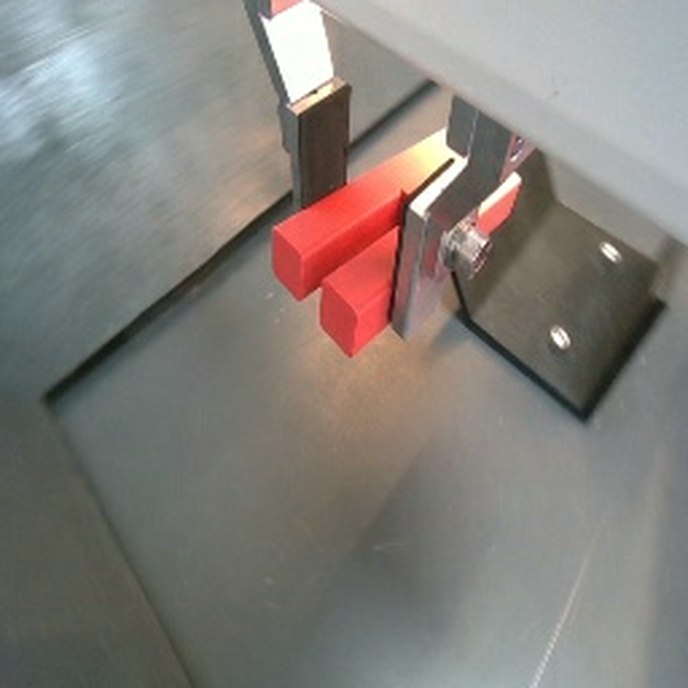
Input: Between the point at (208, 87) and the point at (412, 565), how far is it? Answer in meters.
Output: around 0.257 m
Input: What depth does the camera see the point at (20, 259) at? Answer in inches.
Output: around 8.9 in
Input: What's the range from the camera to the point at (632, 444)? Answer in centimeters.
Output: around 22.6 cm
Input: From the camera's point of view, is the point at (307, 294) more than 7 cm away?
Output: yes
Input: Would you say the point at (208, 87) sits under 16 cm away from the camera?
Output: no
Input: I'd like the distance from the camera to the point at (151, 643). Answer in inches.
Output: around 6.7 in
